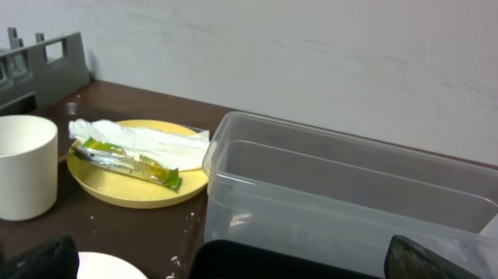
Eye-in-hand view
Operator: Measured only along the gripper's pointing direction, how far away from the fingertips is the yellow plate at pixel x=121, y=190? (in cm) Roughly is fine.
Robot: 23
Operator: Give the horizontal offset in the image from the fingertips to the yellow plate at pixel x=121, y=190. (in cm) Roughly is fine. Use signs: + is right.
Robot: -12
